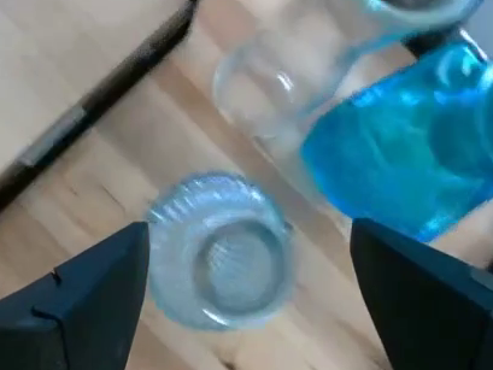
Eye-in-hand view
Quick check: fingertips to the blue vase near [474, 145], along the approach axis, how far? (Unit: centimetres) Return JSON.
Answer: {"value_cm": 2.7}
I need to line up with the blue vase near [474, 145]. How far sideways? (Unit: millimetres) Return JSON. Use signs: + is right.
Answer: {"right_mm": 75}
